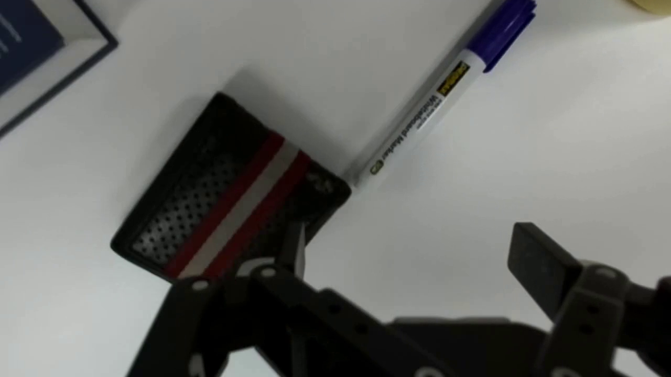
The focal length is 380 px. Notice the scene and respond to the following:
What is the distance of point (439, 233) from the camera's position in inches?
9.61

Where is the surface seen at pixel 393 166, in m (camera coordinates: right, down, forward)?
(0.032, -0.014, 0.222)

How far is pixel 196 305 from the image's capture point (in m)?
0.100

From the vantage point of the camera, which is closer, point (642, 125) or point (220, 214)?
point (220, 214)

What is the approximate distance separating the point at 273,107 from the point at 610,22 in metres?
0.194

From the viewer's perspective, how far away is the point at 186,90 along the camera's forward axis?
211 mm

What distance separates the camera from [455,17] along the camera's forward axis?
208mm

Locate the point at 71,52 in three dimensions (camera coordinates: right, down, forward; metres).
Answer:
(-0.127, -0.066, 0.183)

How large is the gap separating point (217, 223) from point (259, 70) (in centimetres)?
8.6

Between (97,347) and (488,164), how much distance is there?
277 millimetres

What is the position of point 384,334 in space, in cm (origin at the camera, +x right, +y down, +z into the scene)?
(1.0, 3.1, 8.2)

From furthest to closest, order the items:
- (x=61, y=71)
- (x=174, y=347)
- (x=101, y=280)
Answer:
1. (x=101, y=280)
2. (x=61, y=71)
3. (x=174, y=347)

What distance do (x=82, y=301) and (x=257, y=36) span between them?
7.76 inches

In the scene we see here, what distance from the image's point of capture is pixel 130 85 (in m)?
0.209

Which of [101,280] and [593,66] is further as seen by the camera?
[101,280]

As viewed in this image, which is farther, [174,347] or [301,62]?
[301,62]

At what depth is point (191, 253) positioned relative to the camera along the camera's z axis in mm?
213

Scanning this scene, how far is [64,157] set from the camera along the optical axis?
8.58 inches

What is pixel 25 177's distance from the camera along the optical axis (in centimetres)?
22.0

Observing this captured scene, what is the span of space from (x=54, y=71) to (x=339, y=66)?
0.470 feet

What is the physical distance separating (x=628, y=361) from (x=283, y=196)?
28.0cm

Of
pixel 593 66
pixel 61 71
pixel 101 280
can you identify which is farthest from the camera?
pixel 101 280

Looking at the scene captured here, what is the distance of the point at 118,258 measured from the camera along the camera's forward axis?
23.7 cm
